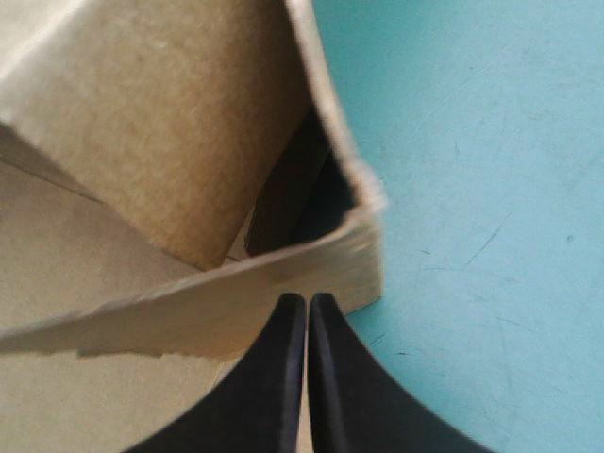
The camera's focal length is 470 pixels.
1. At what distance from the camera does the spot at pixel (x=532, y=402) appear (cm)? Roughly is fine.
22 cm
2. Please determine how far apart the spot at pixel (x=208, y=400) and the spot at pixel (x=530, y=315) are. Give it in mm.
209 mm
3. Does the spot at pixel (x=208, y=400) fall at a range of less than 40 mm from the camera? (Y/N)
N
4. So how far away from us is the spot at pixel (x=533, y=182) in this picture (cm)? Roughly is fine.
25 cm
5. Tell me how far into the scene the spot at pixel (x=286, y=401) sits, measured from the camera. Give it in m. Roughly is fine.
0.07 m
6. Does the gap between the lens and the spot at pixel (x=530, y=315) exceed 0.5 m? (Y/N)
N
